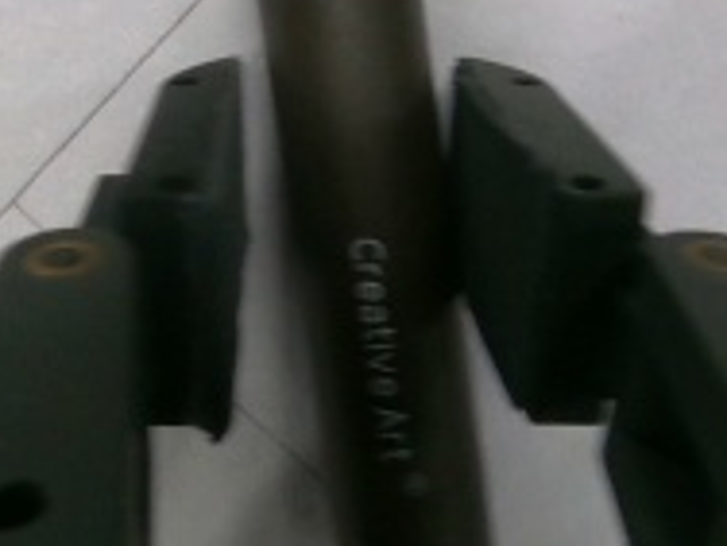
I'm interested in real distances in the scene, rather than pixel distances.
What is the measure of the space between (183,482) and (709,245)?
2.89 inches

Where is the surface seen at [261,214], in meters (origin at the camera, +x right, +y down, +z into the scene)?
(-0.013, -0.007, 0.101)

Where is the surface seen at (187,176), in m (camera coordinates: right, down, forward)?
(-0.015, -0.008, 0.072)

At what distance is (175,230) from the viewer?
7.0 centimetres

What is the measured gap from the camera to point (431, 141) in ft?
0.284

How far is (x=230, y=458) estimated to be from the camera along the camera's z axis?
11.4 centimetres

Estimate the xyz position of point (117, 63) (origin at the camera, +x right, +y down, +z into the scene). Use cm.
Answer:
(-3.1, -2.6, 10.1)

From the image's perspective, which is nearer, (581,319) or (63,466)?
(63,466)

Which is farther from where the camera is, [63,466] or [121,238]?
[121,238]

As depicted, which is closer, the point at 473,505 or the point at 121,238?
the point at 121,238

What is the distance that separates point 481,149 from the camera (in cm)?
8.2

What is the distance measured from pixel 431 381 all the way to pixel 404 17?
37mm

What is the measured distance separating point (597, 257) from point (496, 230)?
11 millimetres

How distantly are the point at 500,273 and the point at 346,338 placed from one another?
0.68 inches

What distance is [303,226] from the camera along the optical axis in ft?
0.287

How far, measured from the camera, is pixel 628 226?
71 millimetres

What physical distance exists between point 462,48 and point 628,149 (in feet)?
0.084

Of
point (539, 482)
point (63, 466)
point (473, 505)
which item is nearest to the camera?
point (63, 466)

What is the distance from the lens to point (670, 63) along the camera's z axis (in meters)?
0.110

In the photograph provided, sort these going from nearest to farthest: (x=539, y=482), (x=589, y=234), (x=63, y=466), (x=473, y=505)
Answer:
(x=63, y=466) → (x=589, y=234) → (x=473, y=505) → (x=539, y=482)

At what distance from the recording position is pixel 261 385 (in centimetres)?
11.2

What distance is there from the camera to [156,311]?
0.074 metres

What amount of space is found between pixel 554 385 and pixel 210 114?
41 mm
